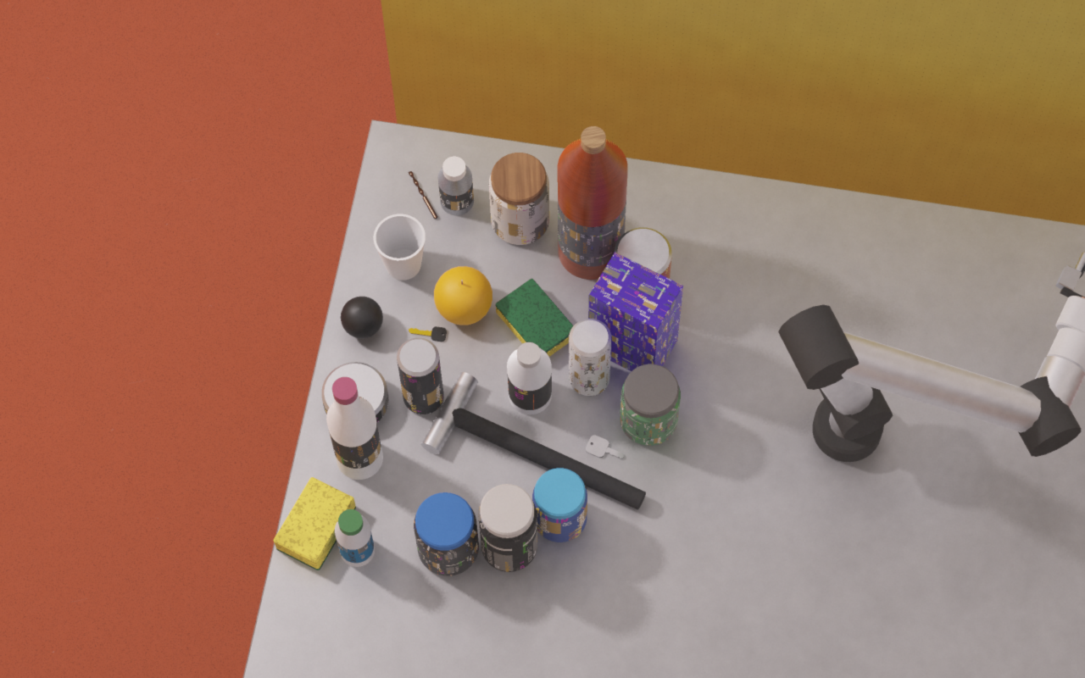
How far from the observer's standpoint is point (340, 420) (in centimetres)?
288.1

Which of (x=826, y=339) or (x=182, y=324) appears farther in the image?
(x=182, y=324)

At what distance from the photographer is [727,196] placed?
10.468ft

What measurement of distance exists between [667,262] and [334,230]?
3.444ft

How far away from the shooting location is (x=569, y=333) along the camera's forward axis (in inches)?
121.30

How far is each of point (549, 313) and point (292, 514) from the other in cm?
42.9

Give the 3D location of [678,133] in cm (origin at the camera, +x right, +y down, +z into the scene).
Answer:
(19.7, -29.7, 342.2)

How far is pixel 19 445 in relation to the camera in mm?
3794

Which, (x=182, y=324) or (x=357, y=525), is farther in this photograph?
(x=182, y=324)

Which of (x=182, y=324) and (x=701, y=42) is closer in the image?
(x=701, y=42)

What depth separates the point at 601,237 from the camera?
3.03 metres

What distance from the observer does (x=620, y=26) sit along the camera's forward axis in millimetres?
3184

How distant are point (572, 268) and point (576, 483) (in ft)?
1.12

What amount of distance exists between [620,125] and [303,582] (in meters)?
0.87

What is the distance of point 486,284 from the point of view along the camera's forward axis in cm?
307.8

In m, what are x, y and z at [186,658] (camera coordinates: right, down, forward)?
(-0.550, 0.492, 3.648)

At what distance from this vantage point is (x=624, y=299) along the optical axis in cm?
294.3
